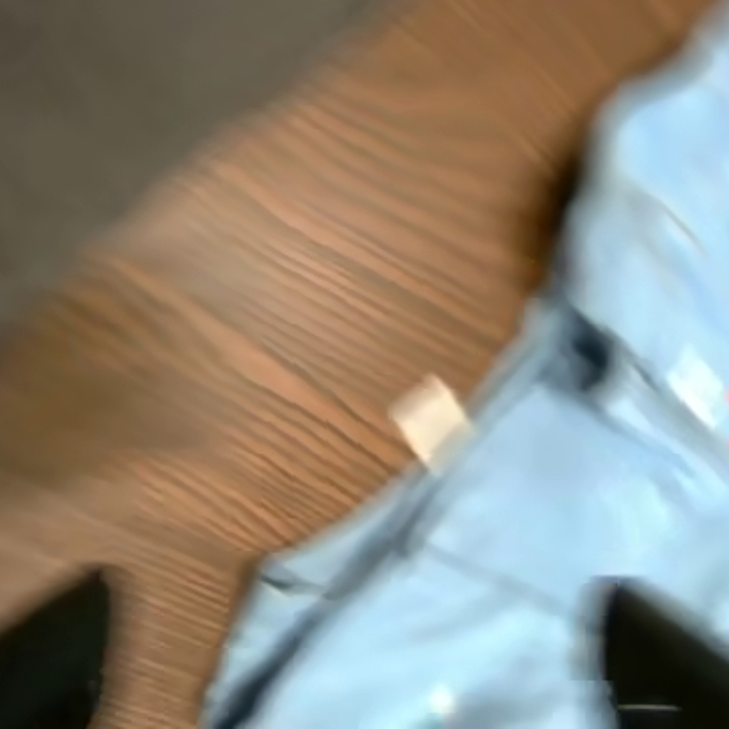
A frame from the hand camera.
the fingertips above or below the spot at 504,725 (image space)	above
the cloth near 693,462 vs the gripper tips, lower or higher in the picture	higher
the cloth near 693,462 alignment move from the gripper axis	right: 0.175 m, down: 0.125 m
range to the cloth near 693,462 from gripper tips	0.305 m
